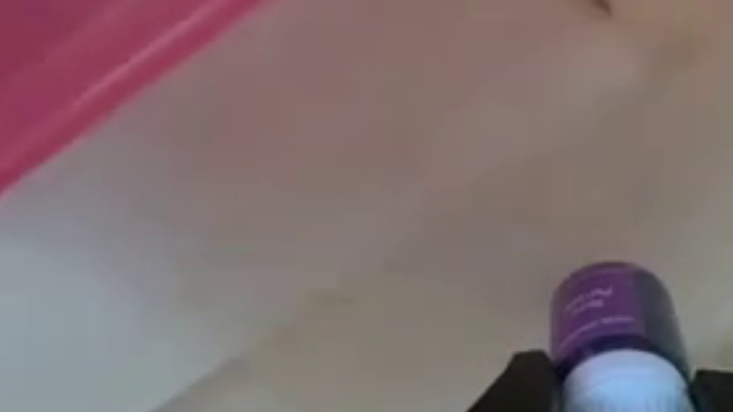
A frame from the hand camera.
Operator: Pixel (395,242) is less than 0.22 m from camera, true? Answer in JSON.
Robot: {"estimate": true}
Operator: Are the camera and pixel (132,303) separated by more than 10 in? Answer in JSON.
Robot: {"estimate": false}
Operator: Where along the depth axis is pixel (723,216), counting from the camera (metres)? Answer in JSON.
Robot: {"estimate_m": 0.130}
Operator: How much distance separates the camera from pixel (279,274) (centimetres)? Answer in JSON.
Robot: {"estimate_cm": 13.8}
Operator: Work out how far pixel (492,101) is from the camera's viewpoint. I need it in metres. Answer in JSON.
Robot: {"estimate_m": 0.126}
